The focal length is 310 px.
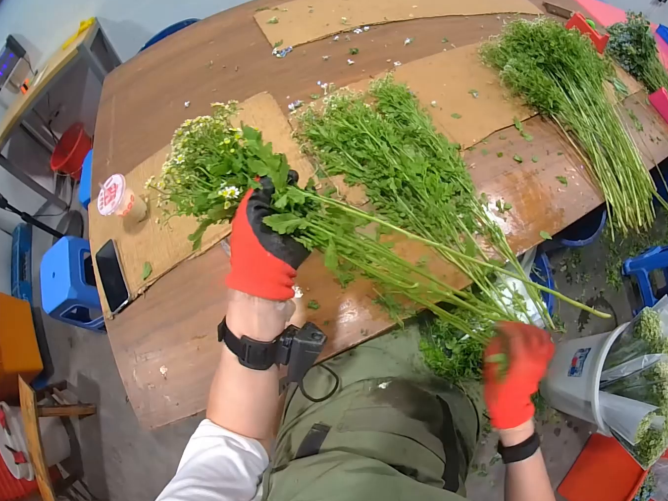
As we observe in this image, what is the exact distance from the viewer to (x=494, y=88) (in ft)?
2.091

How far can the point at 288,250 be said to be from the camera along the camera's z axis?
287mm

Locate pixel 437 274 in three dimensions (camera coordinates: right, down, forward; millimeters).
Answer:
(193, 45, 543)

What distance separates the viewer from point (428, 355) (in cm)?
65.7

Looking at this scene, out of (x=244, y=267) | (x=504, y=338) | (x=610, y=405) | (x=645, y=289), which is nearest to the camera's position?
(x=244, y=267)

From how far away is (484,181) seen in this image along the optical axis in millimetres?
585

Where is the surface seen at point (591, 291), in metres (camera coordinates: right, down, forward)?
(1.391, 0.223, 1.213)

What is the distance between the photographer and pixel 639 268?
1037mm

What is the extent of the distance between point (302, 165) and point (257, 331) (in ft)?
1.326

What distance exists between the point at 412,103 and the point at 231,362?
1.910 feet

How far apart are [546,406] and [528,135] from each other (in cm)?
123.2

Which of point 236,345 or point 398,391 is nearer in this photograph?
point 236,345

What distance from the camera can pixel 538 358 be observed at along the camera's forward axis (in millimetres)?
303

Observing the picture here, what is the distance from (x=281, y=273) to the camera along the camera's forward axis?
0.280 m

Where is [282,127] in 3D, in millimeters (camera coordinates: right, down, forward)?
(-121, -267, 627)

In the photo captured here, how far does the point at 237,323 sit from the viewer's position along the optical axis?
283 mm

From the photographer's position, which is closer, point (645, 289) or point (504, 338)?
point (504, 338)

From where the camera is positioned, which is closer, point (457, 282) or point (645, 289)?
point (457, 282)

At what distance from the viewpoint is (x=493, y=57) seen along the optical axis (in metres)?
0.654

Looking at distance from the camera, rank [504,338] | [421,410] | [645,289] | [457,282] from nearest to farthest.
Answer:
[504,338] → [421,410] → [457,282] → [645,289]

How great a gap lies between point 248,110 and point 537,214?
0.709m

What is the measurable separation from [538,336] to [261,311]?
1.087 feet

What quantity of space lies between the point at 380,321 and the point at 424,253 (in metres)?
0.153
